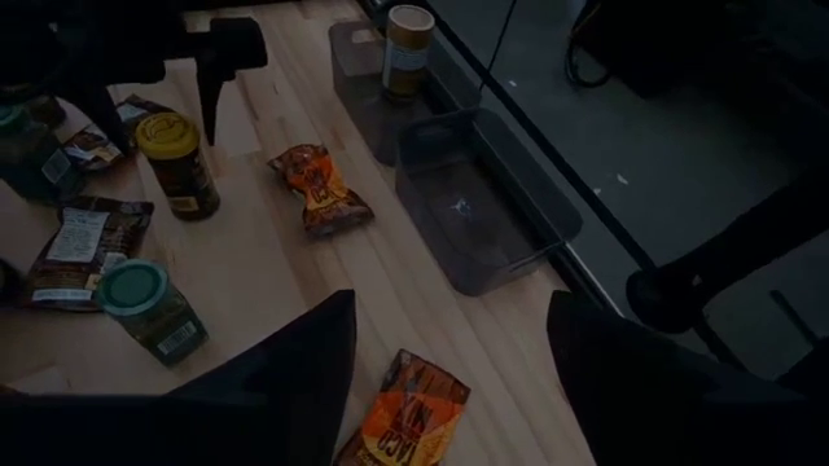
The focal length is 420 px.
Query: After rotating the photo 90 degrees counterclockwise, is the orange packet located at column 404, row 434 lower or higher than the yellow-lidded jar located at column 165, row 131?
Result: Higher.
Query: Which of the yellow-lidded jar located at column 165, row 131 or the orange packet located at column 404, row 434 has the larger y coordinate if y increases upward in the image?
Result: The yellow-lidded jar.
Query: After a horizontal flip of the image, would the yellow-lidded jar located at column 165, row 131 sit on the left side of the orange packet located at column 404, row 434?
Result: No.
Query: After a quarter turn to the left, which edge would the green-lidded jar located at column 139, row 298 be closer to, the bottom or top?
Result: Bottom.
